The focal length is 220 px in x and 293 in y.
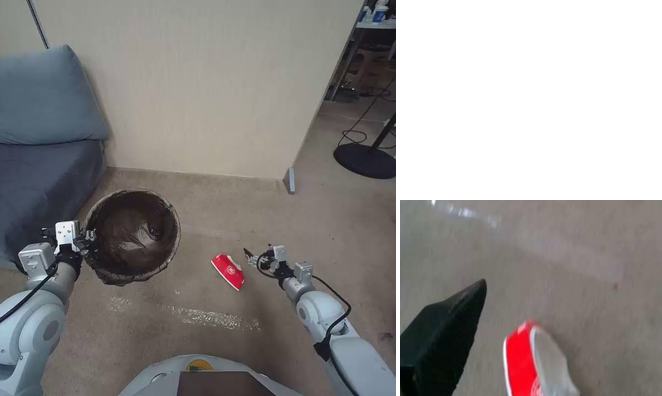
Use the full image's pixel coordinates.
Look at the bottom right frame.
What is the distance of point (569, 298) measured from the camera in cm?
32.5

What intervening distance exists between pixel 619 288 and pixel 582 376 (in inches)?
4.38

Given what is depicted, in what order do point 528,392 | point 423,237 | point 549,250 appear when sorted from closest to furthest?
point 528,392, point 549,250, point 423,237

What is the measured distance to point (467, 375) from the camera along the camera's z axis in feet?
1.027

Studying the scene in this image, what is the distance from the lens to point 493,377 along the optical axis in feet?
0.990

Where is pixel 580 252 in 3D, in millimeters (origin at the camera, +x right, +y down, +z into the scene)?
(81, -56, 358)

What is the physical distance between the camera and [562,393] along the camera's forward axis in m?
0.245

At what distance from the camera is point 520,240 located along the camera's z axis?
0.405 metres

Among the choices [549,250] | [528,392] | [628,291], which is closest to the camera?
[528,392]

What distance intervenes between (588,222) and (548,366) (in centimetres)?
22.1

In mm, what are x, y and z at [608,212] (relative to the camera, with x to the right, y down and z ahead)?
(139, -116, 385)

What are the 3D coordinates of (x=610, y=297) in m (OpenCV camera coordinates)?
(0.114, -0.001, 0.308)

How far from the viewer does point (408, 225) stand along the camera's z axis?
0.505 metres

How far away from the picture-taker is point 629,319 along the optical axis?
11.25 inches

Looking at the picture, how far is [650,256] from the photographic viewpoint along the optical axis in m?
0.322

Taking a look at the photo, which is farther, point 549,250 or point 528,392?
point 549,250

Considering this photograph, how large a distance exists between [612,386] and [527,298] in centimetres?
15.4

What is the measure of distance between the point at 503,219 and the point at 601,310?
241 mm

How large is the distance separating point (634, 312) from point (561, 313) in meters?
0.100

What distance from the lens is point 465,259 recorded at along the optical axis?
0.415 meters

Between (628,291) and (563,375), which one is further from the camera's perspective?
(628,291)

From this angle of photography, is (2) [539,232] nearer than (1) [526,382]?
No

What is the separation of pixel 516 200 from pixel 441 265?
0.170 m
